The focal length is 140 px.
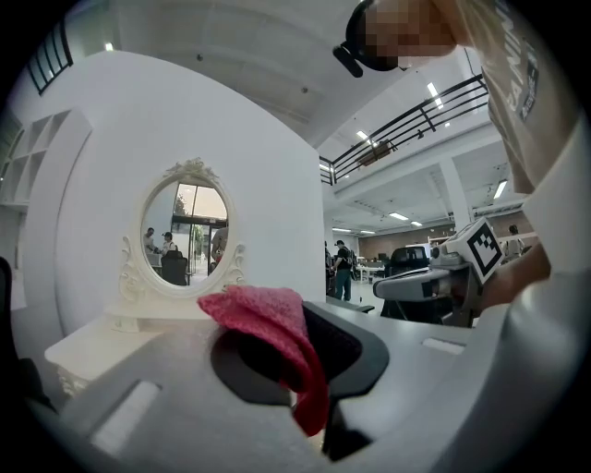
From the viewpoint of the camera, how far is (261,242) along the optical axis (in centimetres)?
86.1

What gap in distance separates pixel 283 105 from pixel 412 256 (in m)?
5.942

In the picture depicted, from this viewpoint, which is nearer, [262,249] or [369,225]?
[262,249]

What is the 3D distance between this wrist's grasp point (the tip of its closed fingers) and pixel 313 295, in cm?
99.2

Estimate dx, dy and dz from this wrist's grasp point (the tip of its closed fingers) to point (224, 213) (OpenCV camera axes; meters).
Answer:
(-0.423, -0.157, 0.653)

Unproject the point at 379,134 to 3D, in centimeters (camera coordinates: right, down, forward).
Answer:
(210.8, -242.2, 272.4)

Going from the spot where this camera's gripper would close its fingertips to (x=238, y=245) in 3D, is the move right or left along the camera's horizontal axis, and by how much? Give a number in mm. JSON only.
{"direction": "left", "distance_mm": 337}

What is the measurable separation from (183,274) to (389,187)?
3.851 metres

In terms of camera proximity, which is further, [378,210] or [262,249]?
[378,210]

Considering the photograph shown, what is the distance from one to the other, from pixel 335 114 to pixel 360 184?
113.44 inches

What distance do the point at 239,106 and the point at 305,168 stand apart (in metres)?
0.814

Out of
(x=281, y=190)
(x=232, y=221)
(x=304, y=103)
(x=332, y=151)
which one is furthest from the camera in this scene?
(x=332, y=151)

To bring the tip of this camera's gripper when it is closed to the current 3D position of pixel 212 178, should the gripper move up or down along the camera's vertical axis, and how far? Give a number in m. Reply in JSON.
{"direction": "up", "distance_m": 0.370}

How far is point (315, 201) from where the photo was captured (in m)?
1.160

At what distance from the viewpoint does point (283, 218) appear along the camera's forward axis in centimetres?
96.9

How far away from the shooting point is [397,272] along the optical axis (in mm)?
1182

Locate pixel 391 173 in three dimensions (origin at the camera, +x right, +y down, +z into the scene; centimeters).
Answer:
(193.6, -116.9, 233.5)

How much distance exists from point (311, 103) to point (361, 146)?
105.29 inches

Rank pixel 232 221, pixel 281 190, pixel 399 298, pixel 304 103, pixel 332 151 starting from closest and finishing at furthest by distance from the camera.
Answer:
1. pixel 399 298
2. pixel 232 221
3. pixel 281 190
4. pixel 304 103
5. pixel 332 151

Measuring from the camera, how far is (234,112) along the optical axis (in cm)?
88.0

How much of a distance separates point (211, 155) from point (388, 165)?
299.4cm

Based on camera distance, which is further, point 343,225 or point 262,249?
point 343,225

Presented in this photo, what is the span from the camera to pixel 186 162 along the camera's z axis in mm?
643

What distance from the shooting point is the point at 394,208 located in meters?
4.274

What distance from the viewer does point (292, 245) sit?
3.187 ft

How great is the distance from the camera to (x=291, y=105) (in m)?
4.072

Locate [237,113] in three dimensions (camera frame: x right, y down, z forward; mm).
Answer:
(-477, -982, 895)
